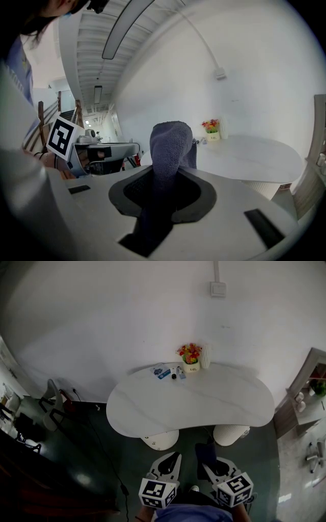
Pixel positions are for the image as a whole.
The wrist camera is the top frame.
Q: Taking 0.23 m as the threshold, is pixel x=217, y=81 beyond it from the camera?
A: Yes
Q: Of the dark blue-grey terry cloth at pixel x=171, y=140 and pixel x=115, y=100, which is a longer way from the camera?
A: Pixel x=115, y=100
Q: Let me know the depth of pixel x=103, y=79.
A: 1.650 m
